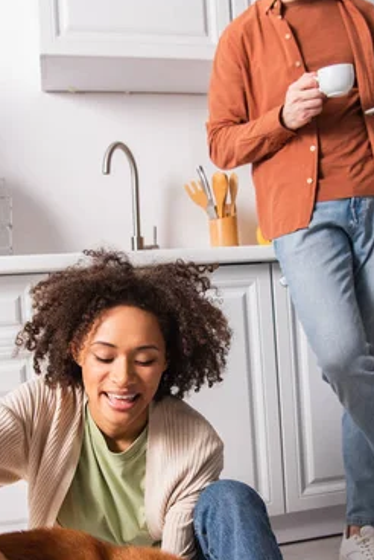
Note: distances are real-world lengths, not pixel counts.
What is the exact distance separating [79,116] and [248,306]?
1.00 meters

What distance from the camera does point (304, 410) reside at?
1.94 metres

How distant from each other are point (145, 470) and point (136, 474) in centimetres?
2

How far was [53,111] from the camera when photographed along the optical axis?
7.97ft

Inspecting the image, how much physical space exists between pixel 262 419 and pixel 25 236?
106 cm

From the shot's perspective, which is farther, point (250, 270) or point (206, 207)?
point (206, 207)

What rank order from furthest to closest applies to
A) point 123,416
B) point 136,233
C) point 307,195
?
point 136,233
point 307,195
point 123,416

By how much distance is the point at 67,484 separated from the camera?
1054 mm

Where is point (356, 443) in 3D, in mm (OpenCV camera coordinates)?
(438, 422, 1715)

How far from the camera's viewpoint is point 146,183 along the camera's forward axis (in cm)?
249

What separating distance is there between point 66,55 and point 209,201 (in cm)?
66

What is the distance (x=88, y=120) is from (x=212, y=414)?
117 cm

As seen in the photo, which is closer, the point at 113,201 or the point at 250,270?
the point at 250,270

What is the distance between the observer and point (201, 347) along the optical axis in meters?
1.21

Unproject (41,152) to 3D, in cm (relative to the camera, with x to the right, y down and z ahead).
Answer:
(-50, -44, 242)

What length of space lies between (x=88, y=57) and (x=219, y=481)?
1.48 meters

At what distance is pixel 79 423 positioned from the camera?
111 cm

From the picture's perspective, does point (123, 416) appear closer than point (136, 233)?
Yes

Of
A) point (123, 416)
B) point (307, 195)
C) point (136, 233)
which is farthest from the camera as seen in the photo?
point (136, 233)

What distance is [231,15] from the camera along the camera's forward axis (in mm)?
2192

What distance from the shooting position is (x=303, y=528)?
6.50ft

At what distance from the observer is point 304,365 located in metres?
1.94

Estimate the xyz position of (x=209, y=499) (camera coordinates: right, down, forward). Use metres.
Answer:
(0.03, 0.34, 1.04)
